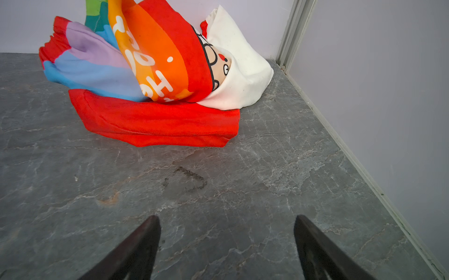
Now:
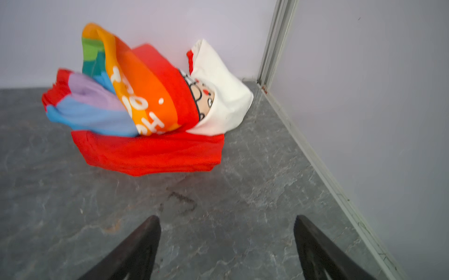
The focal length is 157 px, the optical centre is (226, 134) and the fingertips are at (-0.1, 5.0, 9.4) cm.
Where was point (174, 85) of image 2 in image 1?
[186, 43]
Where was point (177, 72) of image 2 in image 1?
[190, 28]
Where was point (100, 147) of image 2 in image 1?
[98, 107]
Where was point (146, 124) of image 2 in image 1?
[152, 84]
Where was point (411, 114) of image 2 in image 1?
out of view
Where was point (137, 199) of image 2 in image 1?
[139, 172]
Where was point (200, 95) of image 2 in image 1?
[215, 59]
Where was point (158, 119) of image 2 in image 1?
[166, 81]
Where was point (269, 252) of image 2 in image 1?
[294, 244]
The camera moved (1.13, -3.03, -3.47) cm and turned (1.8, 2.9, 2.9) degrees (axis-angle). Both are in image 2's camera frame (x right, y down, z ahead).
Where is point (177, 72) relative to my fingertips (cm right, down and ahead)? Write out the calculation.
Same point in image 1: (190, 28)
Lens distortion: small
Without the rotation = (190, 28) rotated by (-1.8, -2.9, -2.9) degrees = (177, 36)
Shift in y = 36 - 72 = -36 px
Pixels from centre = 36 - 134 = -98 px
Depth = (focal length * move down - pixels from centre * move ahead) / shift = (157 * (-3.03) - (-98) * (-3.47)) / (-36) = (-475.71 - 340.06) / (-36) = -815.77 / (-36) = 22.7 cm
Right of the camera ≈ -7.1 cm
Down from the camera ≈ -8.4 cm
Offset = (right, down, depth) - fingertips = (-7.1, -8.4, 22.7) - (-0.1, 5.0, 9.4) = (-7.0, -13.4, 13.3) cm
Would closing now pinch that exact spot? no
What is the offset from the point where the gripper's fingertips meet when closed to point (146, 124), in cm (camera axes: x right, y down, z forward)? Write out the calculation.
Same point in image 1: (152, 84)
Lens distortion: small, but non-square pixels can throw off triangulation
Estimated depth ≈ 21.2 cm
Right of the camera = (x - centre x) * depth / focal length = (146 - 226) * 21.2 / 157 = -10.8 cm
Down from the camera = (y - centre y) * depth / focal length = (124 - 134) * 21.2 / 157 = -1.4 cm
Offset = (right, down, depth) - fingertips = (-10.8, -1.4, 21.2) - (-0.1, 5.0, 9.4) = (-10.7, -6.4, 11.8) cm
Would closing now pinch that exact spot? no
